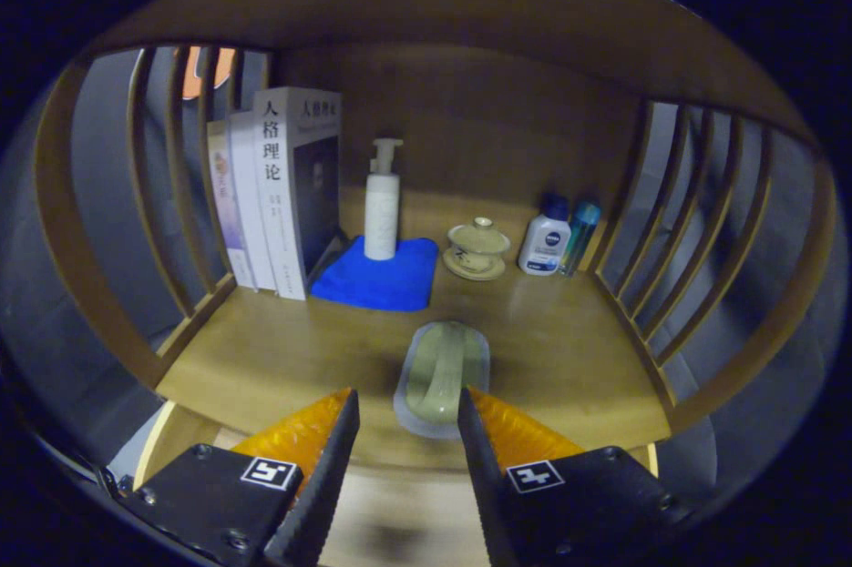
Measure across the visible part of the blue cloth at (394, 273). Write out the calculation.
Actual span ≈ 13.1 cm
Edge pixels: (324, 270), (433, 276)
Span in pixels = √((433 - 324)² + (276 - 270)²) = 109 px
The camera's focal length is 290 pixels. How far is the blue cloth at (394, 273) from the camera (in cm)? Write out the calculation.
Depth = focal length · actual span / span in pixels = 290 · 13.1 / 109 = 34.9 cm
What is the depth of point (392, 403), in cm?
22.0
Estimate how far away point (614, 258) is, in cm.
37.7
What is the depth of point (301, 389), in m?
0.220
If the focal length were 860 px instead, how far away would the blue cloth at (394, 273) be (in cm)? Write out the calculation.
Depth = focal length · actual span / span in pixels = 860 · 13.1 / 109 = 103.4 cm
